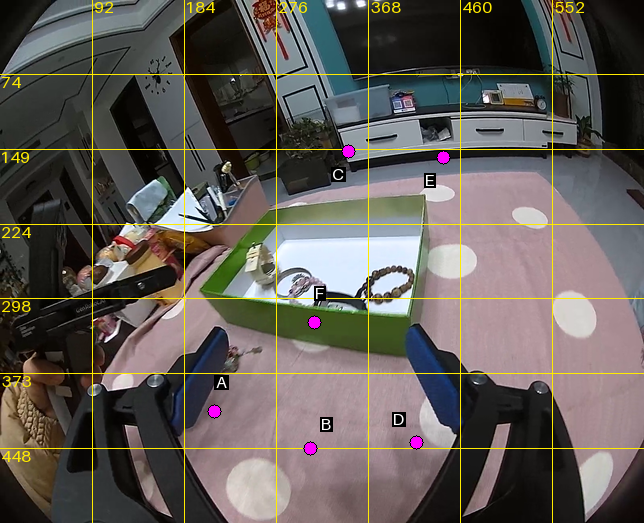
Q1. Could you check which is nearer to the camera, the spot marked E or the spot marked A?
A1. The spot marked A.

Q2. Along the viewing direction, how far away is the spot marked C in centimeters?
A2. Approximately 175.1 centimeters.

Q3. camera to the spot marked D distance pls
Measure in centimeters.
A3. Approximately 15.7 centimeters.

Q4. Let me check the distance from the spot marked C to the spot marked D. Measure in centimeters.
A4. Approximately 188.1 centimeters.

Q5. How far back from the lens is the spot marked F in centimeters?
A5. Approximately 23.9 centimeters.

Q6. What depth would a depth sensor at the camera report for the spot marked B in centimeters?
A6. Approximately 18.2 centimeters.

